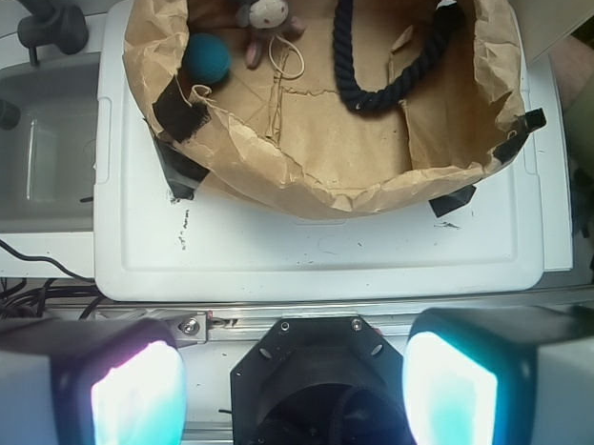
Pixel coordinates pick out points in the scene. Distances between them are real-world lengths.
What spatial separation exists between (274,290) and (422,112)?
21.0cm

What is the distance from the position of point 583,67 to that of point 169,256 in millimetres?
469

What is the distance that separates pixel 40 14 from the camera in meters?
0.268

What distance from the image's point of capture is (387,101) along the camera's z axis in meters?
0.274

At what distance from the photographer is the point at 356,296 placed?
0.905 ft

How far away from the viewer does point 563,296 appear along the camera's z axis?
0.941 ft

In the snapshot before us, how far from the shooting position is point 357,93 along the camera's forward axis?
0.278 meters

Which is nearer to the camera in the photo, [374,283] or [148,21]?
[148,21]

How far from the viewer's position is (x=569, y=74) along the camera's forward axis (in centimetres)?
30.9

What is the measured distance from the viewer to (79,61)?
0.304m

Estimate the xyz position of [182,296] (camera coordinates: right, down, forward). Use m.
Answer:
(-0.101, 0.065, 0.270)

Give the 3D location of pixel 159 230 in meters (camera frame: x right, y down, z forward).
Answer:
(-0.123, 0.007, 0.275)

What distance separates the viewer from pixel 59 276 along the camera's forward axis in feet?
0.910

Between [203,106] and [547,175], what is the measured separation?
31.6 centimetres

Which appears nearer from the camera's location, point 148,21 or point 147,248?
point 148,21

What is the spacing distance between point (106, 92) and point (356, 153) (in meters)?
0.245

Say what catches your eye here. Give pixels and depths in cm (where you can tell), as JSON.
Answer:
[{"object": "blue rope", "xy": [372, 100]}, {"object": "white plastic lid", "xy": [316, 252], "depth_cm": 27.8}, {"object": "grey bin", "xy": [39, 156], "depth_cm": 30.5}]

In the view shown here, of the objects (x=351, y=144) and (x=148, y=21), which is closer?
(x=148, y=21)
